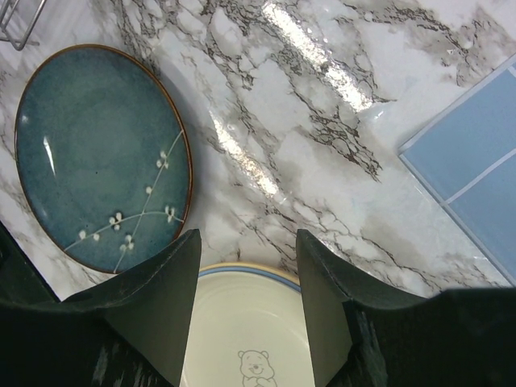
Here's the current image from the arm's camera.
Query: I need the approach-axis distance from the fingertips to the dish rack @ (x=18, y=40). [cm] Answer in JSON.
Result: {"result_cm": 24.9}
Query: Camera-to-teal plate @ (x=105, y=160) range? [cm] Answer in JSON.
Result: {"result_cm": 31.1}
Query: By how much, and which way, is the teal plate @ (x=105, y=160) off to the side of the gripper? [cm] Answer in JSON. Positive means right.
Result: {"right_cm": -14.6}
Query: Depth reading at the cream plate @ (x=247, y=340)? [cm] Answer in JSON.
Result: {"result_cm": 27.8}
